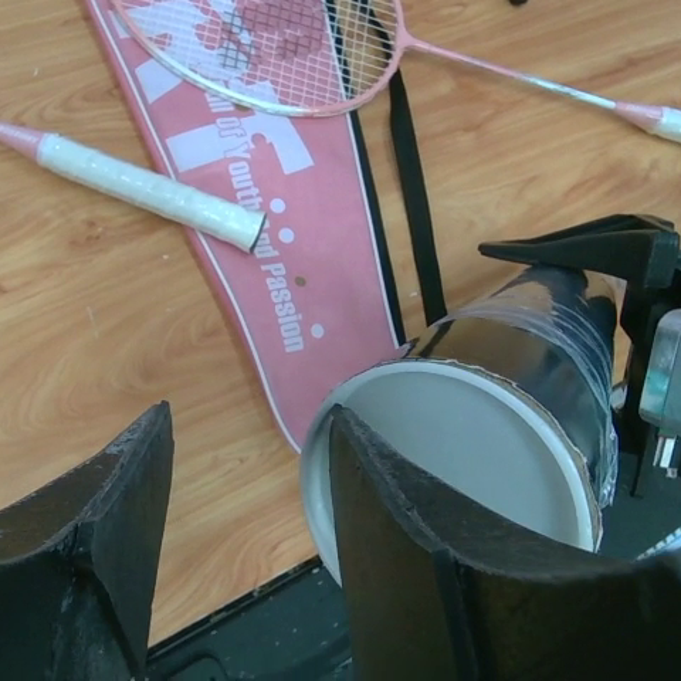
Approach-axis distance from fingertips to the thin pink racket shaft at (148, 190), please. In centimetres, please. 26.7 centimeters
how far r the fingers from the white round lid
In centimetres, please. 5.3 centimeters
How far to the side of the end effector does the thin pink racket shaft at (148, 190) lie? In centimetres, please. Left: 7.5 centimeters
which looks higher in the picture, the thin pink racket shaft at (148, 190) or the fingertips The thin pink racket shaft at (148, 190)
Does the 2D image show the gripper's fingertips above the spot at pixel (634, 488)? Yes
